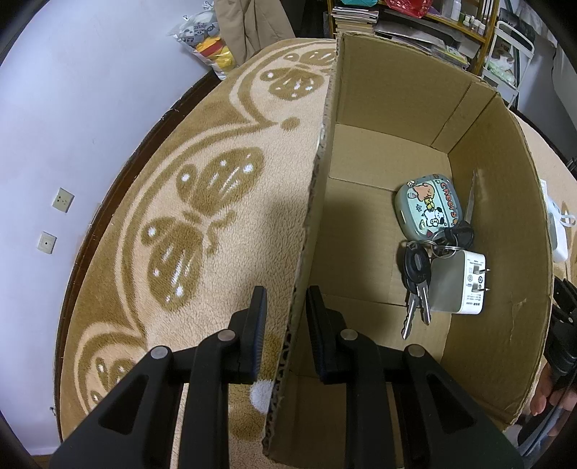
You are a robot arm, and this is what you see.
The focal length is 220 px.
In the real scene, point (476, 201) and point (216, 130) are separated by 31cm, point to point.
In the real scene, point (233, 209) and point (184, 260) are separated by 7cm, point to point.
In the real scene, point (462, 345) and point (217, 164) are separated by 31cm, point to point.
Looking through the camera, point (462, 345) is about 12cm away.
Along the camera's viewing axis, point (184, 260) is 21cm out.
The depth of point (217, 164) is 25cm.
